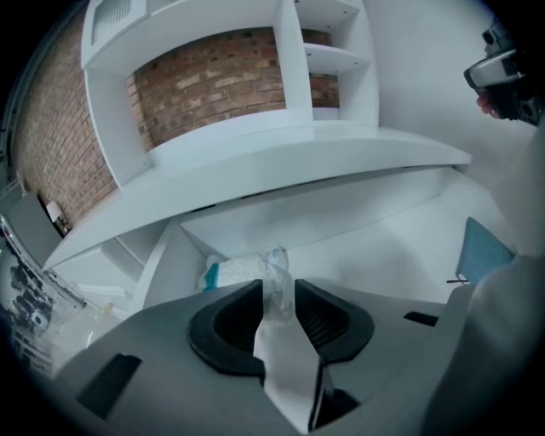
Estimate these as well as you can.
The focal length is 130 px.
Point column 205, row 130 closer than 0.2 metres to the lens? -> no
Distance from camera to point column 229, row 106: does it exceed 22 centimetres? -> yes
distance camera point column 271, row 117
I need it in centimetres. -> 47.2 centimetres
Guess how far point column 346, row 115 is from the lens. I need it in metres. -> 0.467 metres
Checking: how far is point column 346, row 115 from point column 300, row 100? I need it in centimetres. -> 30.9 centimetres
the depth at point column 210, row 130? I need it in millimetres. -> 460 millimetres
